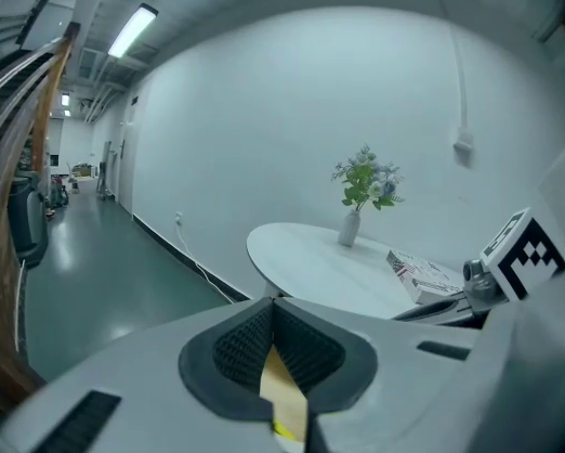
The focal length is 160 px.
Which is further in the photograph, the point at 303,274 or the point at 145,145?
the point at 145,145

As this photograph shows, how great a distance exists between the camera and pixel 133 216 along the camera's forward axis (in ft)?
5.577

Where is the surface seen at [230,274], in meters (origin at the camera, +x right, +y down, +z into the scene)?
(-0.371, 0.347, 1.105)

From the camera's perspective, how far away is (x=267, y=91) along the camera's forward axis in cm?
79.8

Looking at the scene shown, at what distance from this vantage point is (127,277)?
2.982ft

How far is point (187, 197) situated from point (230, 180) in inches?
18.50

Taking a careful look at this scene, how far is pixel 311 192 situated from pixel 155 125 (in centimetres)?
185.5

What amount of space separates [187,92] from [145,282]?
1642 millimetres

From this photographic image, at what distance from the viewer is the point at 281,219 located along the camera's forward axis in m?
0.886

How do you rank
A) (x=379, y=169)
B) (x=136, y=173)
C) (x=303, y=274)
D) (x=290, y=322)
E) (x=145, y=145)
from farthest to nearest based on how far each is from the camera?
(x=136, y=173)
(x=145, y=145)
(x=379, y=169)
(x=303, y=274)
(x=290, y=322)

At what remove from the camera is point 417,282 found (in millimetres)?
309

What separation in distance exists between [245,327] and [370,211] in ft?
2.530

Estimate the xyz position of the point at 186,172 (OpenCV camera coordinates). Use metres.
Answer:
(-0.767, -0.432, 1.147)

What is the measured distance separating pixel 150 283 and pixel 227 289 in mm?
599

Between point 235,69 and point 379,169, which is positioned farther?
point 235,69

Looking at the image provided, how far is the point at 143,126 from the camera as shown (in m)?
1.423

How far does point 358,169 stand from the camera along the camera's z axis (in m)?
0.436

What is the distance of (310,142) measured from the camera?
76.5 cm

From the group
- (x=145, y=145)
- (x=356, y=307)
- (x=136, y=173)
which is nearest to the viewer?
(x=356, y=307)

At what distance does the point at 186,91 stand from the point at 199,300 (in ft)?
5.805

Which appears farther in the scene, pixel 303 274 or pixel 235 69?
pixel 235 69

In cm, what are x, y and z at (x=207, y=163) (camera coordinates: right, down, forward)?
(-53.4, -45.4, 104.6)

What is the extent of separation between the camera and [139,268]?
3.449ft
